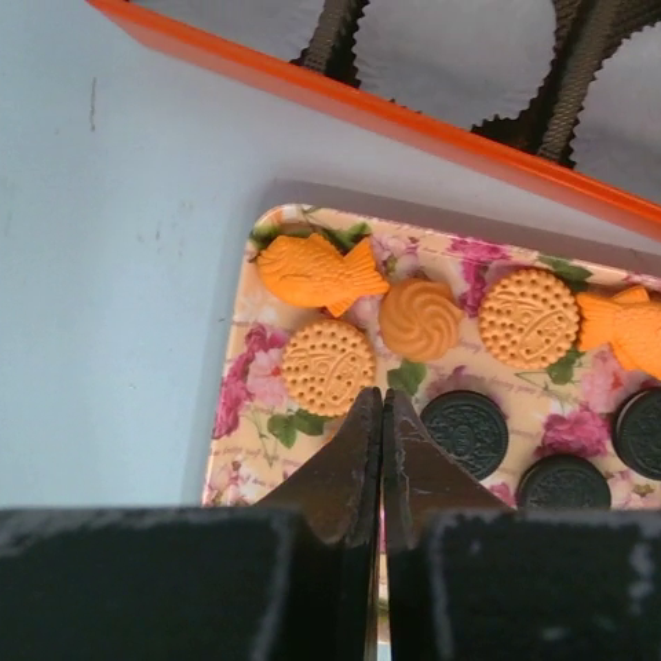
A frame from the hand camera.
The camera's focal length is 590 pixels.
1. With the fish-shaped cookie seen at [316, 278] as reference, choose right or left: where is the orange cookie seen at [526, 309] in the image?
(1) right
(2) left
(1) right
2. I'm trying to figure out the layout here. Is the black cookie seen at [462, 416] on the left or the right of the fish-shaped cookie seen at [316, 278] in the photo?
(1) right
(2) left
(1) right
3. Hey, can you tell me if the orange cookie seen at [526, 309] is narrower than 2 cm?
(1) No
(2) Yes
(1) No
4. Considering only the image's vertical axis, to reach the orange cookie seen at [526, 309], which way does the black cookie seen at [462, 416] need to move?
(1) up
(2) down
(1) up
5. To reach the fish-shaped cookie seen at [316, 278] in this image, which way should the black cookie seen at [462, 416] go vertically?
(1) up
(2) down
(1) up
